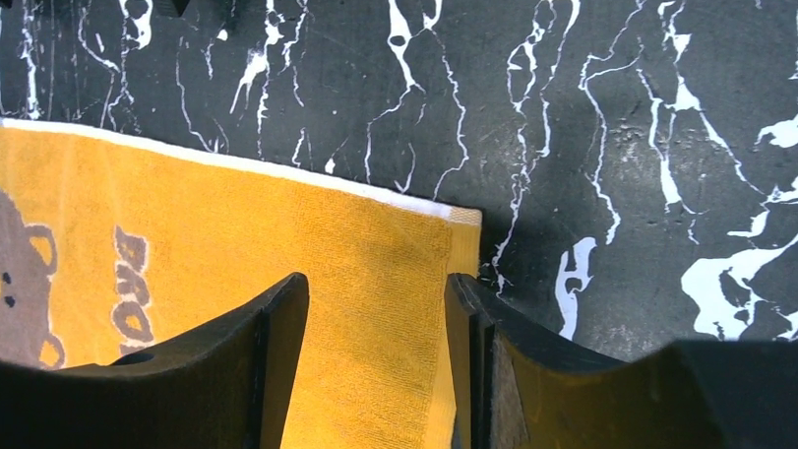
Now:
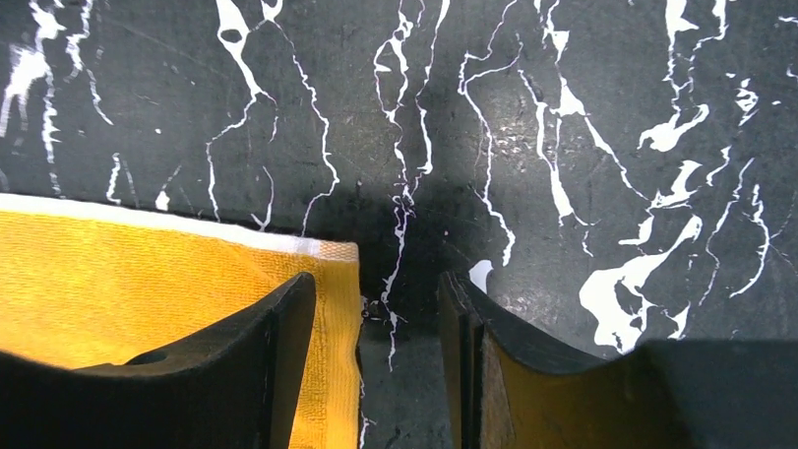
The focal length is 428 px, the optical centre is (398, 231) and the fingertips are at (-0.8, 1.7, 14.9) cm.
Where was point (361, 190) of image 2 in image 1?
[486, 167]
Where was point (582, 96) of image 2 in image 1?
[698, 94]
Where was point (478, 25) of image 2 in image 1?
[603, 30]
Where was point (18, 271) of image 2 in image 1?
[228, 212]
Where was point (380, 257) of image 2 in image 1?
[496, 225]
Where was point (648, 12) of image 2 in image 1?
[778, 14]
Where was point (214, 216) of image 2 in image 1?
[366, 180]
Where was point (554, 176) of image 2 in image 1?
[664, 166]
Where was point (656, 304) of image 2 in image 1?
[767, 300]
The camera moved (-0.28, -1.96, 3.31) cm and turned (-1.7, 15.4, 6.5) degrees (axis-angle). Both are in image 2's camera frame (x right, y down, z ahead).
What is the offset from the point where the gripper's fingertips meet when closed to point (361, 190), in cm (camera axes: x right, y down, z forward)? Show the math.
Same point in image 1: (486, 167)
Lens distortion: small
Corrected for the turn = (486, 167) rotated by (1.7, -15.4, -6.5) degrees = (362, 152)
Shift in y = 152 − 190 = -38 px
Pixels from centre = 152 − 231 = -79 px
Depth = (focal length × move down − pixels from centre × move ahead) / shift = (428 × (-1.96) − (-79) × 3.31) / (-38) = (-838.88 − (-261.49)) / (-38) = -577.39 / (-38) = 15.2 cm
Right of the camera = (x − centre x) × depth / focal length = (361 − 398) × 15.2 / 428 = -1.3 cm
Down from the camera = (y − centre y) × depth / focal length = (190 − 231) × 15.2 / 428 = -1.5 cm
From the fingertips = (right, down, depth) − fingertips = (-1.3, -1.5, 15.2) − (-0.8, 1.7, 14.9) = (-0.5, -3.2, 0.3) cm
Between the fingers? no
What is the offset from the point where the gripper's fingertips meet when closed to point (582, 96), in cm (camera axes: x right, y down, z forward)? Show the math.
Same point in image 1: (698, 94)
Lens distortion: small
Corrected for the turn = (698, 94) rotated by (1.7, -15.4, -6.5) degrees = (538, 75)
Shift in x = 538 − 582 = -44 px
Pixels from centre = 538 − 398 = 140 px
Depth = (focal length × move right − pixels from centre × move ahead) / shift = (428 × (-0.28) − 140 × 3.31) / (-44) = (-119.84 − 463.4) / (-44) = -583.24 / (-44) = 13.3 cm
Right of the camera = (x − centre x) × depth / focal length = (582 − 398) × 13.3 / 428 = 5.7 cm
Down from the camera = (y − centre y) × depth / focal length = (96 − 231) × 13.3 / 428 = -4.2 cm
From the fingertips = (right, down, depth) − fingertips = (5.7, -4.2, 13.3) − (-0.8, 1.7, 14.9) = (6.5, -5.9, -1.6) cm
Between the fingers? no
